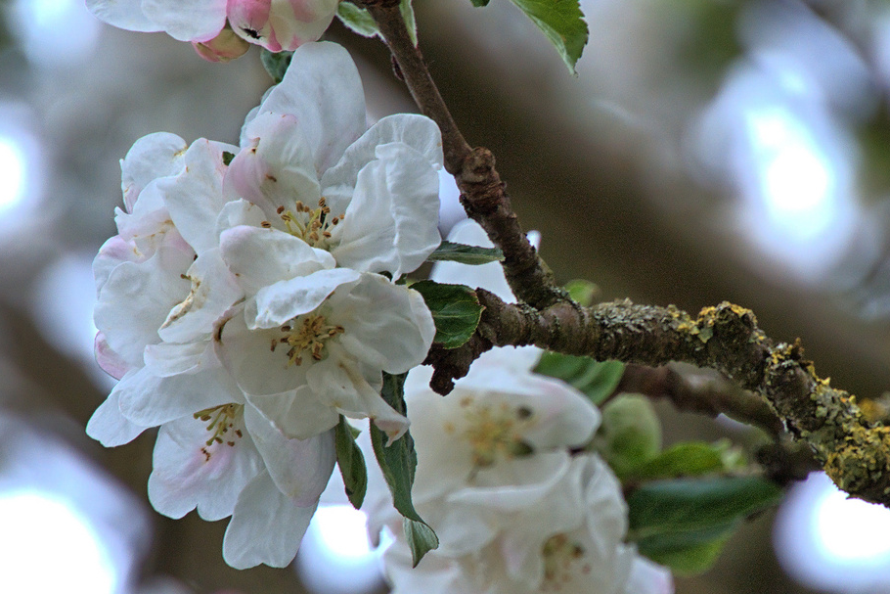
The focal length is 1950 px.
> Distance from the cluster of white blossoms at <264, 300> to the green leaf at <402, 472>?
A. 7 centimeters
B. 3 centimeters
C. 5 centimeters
C
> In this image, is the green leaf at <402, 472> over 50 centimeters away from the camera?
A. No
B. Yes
A
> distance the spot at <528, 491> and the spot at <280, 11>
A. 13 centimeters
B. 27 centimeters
A
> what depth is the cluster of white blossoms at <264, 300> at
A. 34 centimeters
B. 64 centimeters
A
